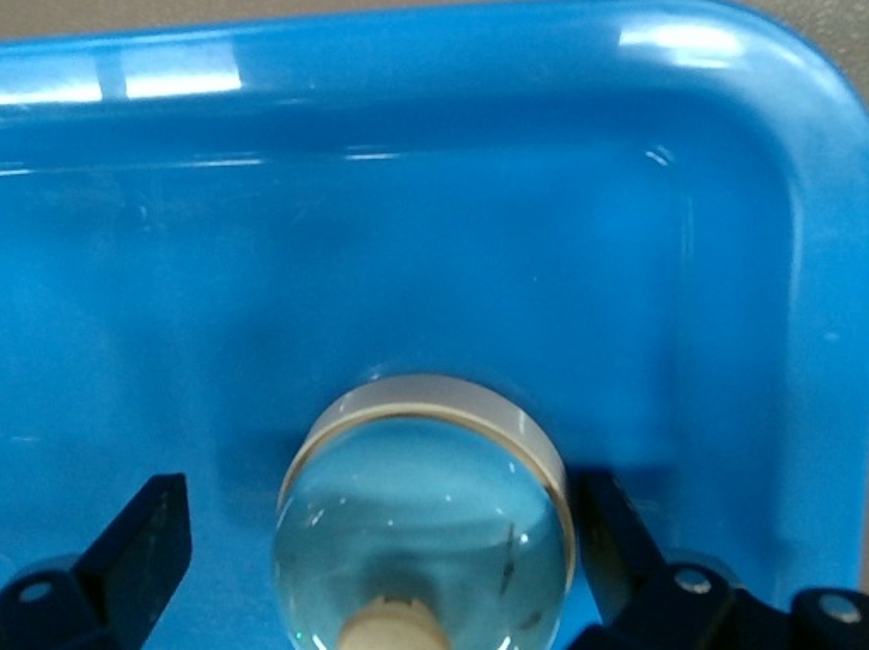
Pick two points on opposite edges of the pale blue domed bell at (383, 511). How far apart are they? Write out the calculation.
Physical size ≈ 5.7 cm
Edge pixels: (279, 511), (571, 511)
Size in pixels = 571 - 279 = 292 px
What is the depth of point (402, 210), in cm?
13.7
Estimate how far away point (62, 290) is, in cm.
15.3
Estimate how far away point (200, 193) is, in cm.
14.2
